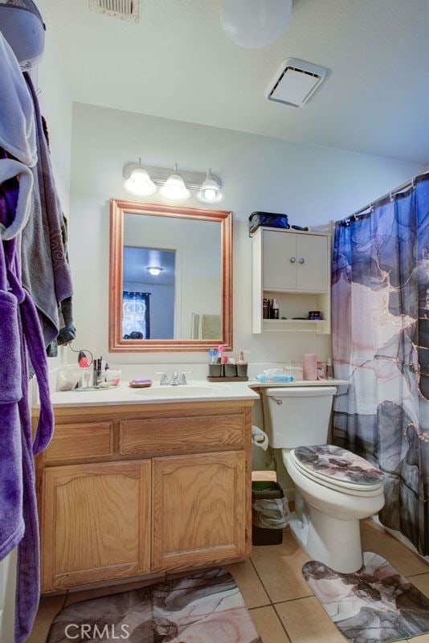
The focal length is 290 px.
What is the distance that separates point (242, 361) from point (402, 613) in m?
1.28

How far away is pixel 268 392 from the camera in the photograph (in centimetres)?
169

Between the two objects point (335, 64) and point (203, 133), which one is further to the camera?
point (203, 133)

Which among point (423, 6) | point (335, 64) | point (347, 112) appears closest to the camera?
point (423, 6)

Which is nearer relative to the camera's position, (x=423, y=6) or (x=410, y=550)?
(x=423, y=6)

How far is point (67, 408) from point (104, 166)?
1.40 metres

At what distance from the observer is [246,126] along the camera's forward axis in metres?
1.92

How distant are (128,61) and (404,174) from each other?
2.10m

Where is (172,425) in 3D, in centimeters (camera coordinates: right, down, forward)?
(-18, 46, 128)

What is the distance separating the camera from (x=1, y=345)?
1.83 ft

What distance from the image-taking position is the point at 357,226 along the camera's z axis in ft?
6.15

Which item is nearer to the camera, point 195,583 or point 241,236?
point 195,583

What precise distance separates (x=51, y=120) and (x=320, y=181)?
170 cm

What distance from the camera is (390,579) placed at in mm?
1339

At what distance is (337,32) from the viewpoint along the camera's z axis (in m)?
1.31

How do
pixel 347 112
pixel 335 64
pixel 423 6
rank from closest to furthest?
1. pixel 423 6
2. pixel 335 64
3. pixel 347 112

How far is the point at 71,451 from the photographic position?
3.90ft

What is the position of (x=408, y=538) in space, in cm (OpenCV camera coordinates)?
(100, 112, 151)

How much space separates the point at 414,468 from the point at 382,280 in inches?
38.6

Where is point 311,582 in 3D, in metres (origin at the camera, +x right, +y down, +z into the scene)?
(0.44, 1.18, 1.32)

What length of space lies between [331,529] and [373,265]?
1.41 meters

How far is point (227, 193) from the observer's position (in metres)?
1.94

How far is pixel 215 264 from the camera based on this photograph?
1895 mm
